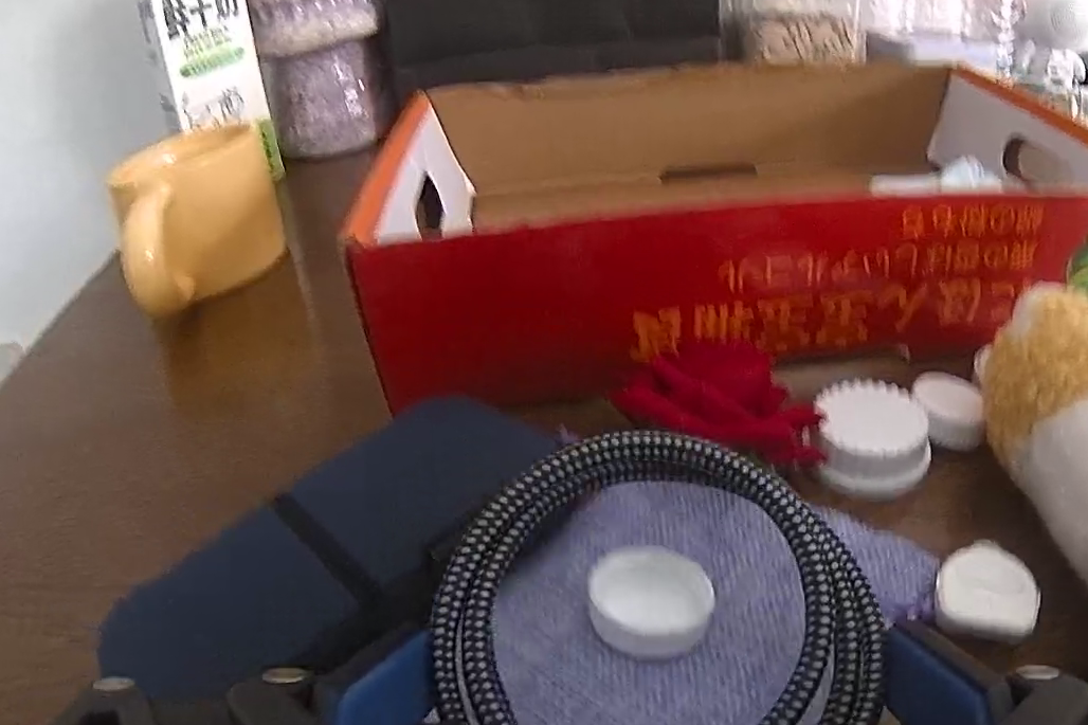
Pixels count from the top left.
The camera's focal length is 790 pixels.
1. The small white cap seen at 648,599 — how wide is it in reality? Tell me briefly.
That'd be about 0.029 m.
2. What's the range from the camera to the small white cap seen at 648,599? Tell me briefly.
0.184 m.
